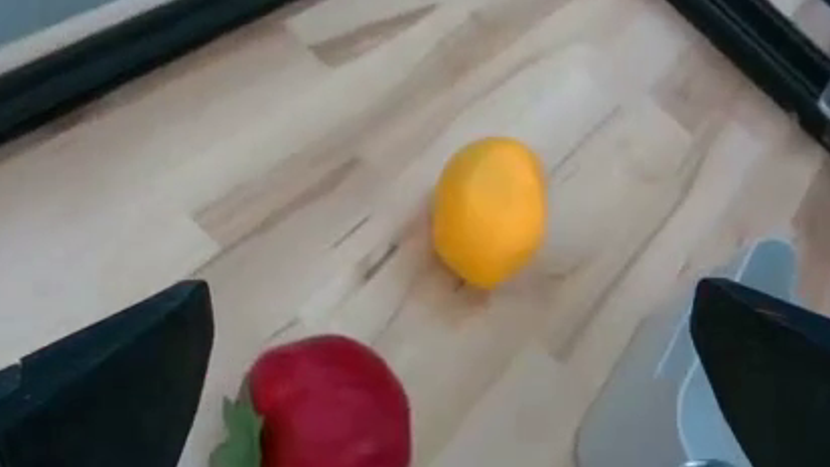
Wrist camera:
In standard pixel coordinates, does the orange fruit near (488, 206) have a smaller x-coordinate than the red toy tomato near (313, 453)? no
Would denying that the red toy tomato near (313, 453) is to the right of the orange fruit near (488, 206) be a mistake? no
